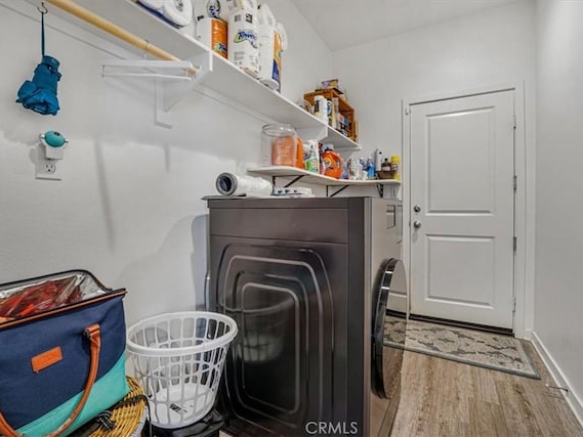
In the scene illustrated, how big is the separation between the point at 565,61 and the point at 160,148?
227cm

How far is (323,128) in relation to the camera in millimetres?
2143

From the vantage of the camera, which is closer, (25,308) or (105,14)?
(25,308)

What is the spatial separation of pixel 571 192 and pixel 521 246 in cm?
92

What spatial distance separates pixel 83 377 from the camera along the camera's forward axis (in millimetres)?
660

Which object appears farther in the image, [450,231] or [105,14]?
[450,231]

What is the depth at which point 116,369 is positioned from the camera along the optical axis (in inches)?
29.2

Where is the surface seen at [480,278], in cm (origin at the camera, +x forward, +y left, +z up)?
(245, -164, -53)

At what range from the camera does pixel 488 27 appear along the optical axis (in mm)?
2389

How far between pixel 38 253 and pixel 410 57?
3083 mm

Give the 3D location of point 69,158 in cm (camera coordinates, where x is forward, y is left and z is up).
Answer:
(97, 72, 20)

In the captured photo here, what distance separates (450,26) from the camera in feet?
8.29

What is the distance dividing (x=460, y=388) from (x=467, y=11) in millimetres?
2919

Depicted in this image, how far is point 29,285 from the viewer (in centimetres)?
81

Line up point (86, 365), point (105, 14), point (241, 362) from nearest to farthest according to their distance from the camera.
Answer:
point (86, 365)
point (105, 14)
point (241, 362)

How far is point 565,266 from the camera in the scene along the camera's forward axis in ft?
5.25

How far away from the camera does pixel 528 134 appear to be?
7.42 ft

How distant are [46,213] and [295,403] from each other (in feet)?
3.47

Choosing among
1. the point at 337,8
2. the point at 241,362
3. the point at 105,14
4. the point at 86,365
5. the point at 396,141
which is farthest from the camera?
the point at 396,141

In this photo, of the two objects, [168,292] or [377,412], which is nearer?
[377,412]

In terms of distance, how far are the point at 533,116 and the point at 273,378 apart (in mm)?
2709

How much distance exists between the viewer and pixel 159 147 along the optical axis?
1.26m

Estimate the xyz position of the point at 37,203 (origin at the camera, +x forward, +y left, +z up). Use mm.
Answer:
(897, 760, 46)
